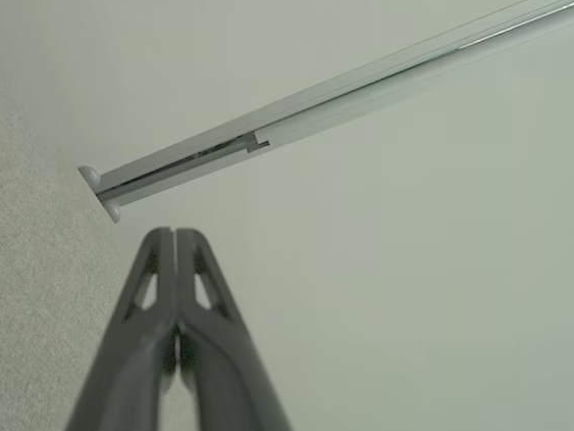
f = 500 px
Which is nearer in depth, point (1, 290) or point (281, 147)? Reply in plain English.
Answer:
It looks like point (1, 290) is nearer.
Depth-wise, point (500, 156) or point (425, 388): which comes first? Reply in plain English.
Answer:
Looks like point (500, 156).
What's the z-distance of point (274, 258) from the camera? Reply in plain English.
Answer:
Roughly 87.9 cm from the viewpoint.
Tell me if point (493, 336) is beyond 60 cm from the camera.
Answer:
yep
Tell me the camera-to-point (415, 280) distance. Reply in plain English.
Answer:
About 94.8 cm from the camera.
